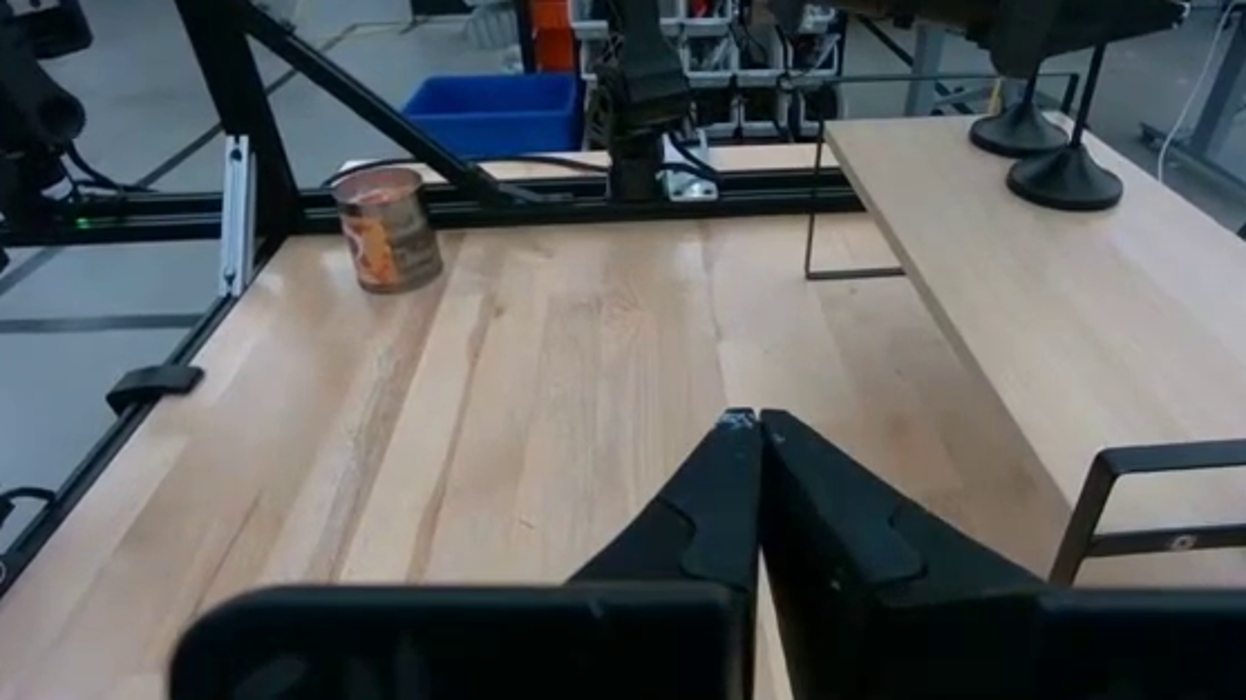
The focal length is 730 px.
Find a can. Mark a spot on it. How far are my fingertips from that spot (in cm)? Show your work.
Where the fingertips would meet: pixel (753, 438), depth: about 10.9 cm
Can: pixel (392, 240), depth: about 62.5 cm
Ahead = object depth - fingertip depth = 62.5 - 10.9 = 51.6 cm
Right of the fingertips: about -26.2 cm
Down from the fingertips: about -8.3 cm
Straight-line distance = sqrt(ahead^2 + right^2 + down^2) = sqrt(51.6^2 + (-26.2)^2 + (-8.3)^2) = 58.5 cm
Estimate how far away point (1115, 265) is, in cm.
39.1
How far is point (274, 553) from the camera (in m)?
0.422
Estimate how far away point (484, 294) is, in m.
0.648
